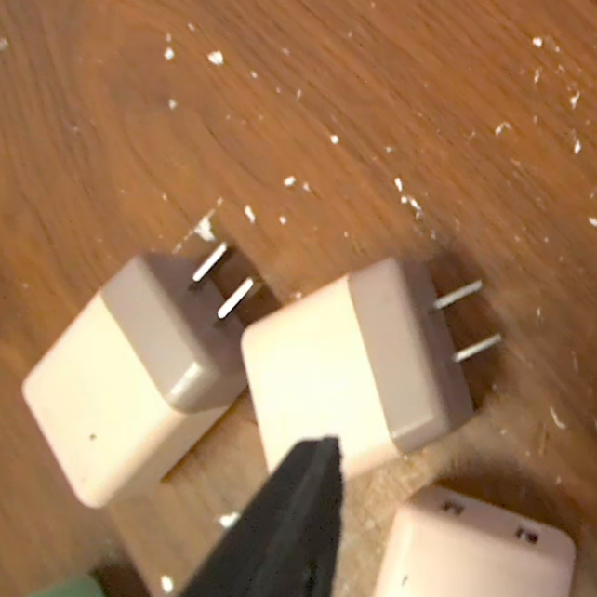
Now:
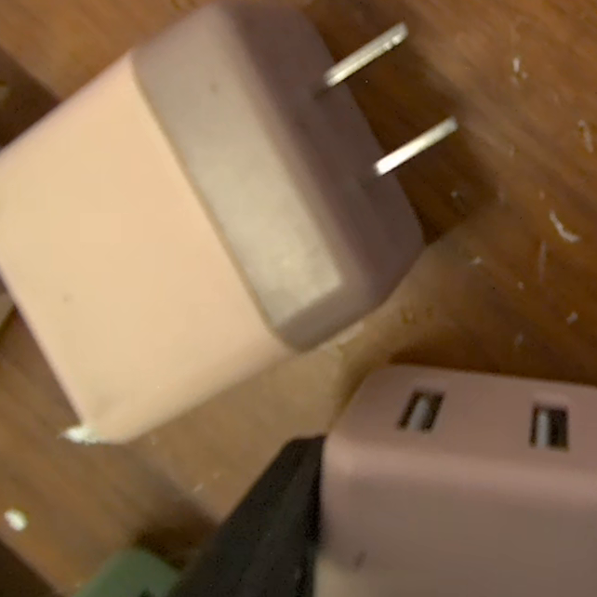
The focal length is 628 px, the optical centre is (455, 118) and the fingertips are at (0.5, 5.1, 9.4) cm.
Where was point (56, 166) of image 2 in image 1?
[293, 331]
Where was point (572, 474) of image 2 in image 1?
[538, 558]
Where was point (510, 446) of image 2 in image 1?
[504, 534]
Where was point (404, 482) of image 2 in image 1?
[439, 539]
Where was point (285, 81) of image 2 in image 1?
[418, 303]
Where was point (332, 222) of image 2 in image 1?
[432, 383]
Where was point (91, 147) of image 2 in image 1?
[315, 322]
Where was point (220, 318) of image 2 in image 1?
[366, 428]
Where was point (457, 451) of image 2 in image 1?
[472, 527]
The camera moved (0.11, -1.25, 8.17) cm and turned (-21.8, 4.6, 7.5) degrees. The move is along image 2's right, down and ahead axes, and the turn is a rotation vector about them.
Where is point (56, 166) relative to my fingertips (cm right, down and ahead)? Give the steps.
In image 1: (293, 331)
Lens distortion: small
Corrected for the turn = (293, 331) rotated by (21.8, -4.6, -7.5) degrees = (262, 108)
Parallax in x = 262 − 56 = 206 px
Pixels from centre = 262 − 455 = -193 px
Depth = (focal length × move right − pixels from centre × move ahead) ÷ parallax = (628 × 0.11 − (-193) × 8.17) ÷ 206 = (69.08 − (-1576.81)) ÷ 206 = 1645.89 ÷ 206 = 8.0 cm
Right of the camera = (x − centre x) × depth ÷ focal length = (56 − 455) × 8.0 ÷ 628 = -5.1 cm
Down from the camera = (y − centre y) × depth ÷ focal length = (166 − 118) × 8.0 ÷ 628 = 0.6 cm
Offset = (right, down, depth) − fingertips = (-5.1, 0.6, 8.0) − (0.5, 5.1, 9.4) = (-5.6, -4.5, -1.4) cm
Between the fingers? no
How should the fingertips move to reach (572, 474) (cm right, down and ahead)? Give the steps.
In image 1: (538, 558)
Lens distortion: small
Corrected for the turn = (538, 558) rotated by (21.8, -4.6, -7.5) degrees = (511, 255)
Parallax in y = 255 − 474 = -219 px
Pixels from centre = 255 − 118 = 137 px
Depth = (focal length × move down − pixels from centre × move ahead) ÷ parallax = (628 × (-1.25) − 137 × 8.17) ÷ (-219) = (-785 − 1119.29) ÷ (-219) = -1904.29 ÷ (-219) = 8.7 cm
Right of the camera ≈ 1.6 cm
Down from the camera ≈ 4.6 cm
Offset = (right, down, depth) − fingertips = (1.6, 4.6, 8.7) − (0.5, 5.1, 9.4) = (1.1, -0.5, -0.7) cm
Between the fingers? yes
